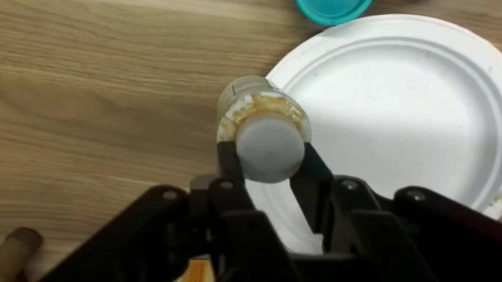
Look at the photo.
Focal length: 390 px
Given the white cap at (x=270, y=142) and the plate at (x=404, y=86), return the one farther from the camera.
The plate, I'd say.
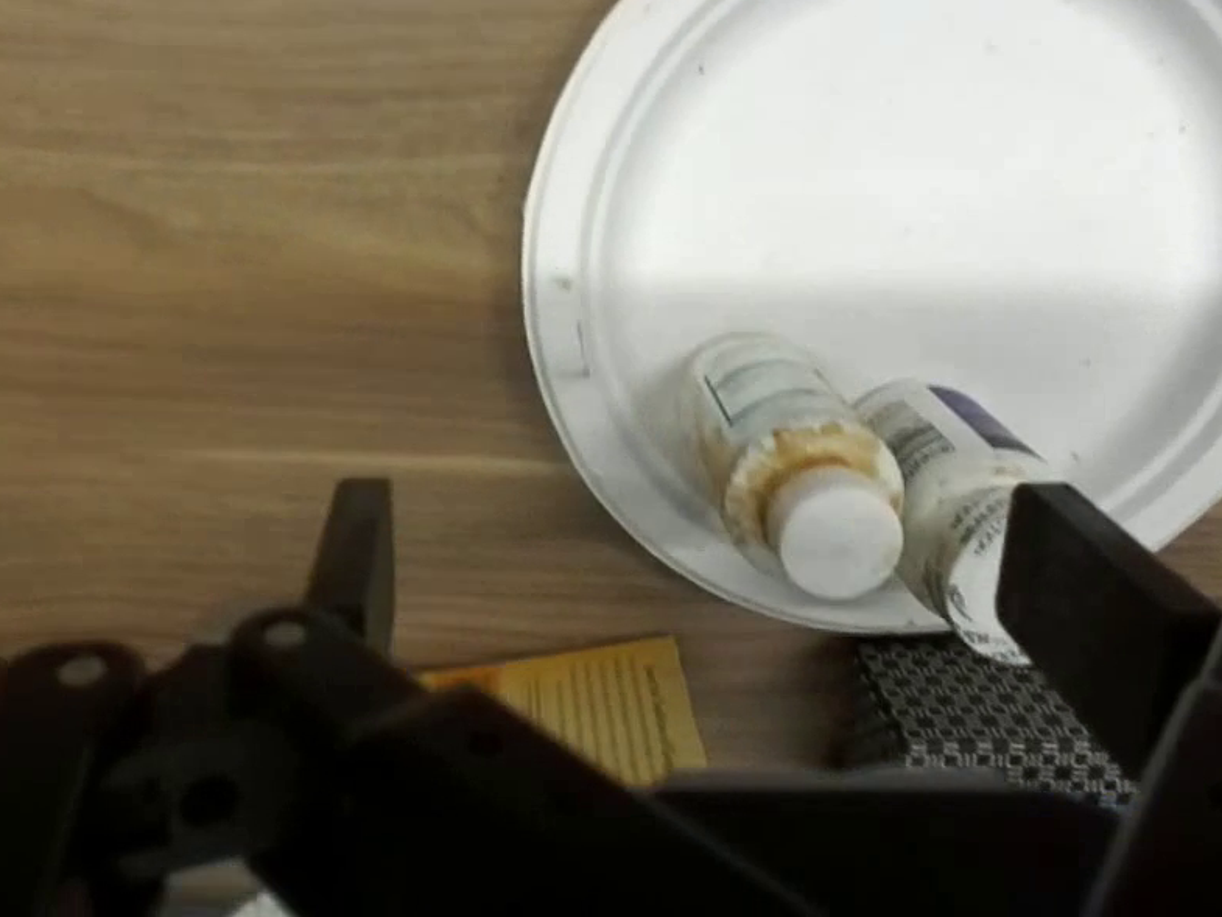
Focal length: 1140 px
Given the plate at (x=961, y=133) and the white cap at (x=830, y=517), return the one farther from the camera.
The plate, I'd say.
